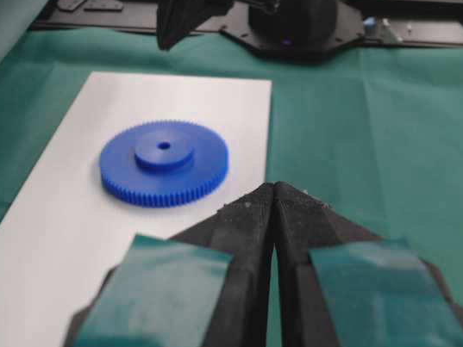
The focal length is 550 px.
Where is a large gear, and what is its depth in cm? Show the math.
Pixel: (165, 163)
Edge pixels: (100, 164), (228, 164)
Size in pixels = 228 - 100 = 128 px
Physical size: about 11.6 cm
Depth = focal length * physical size / size in pixels = 550 * 11.6 / 128 = 49.8 cm
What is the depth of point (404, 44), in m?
0.733
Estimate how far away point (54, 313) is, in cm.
38.2
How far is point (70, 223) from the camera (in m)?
0.456
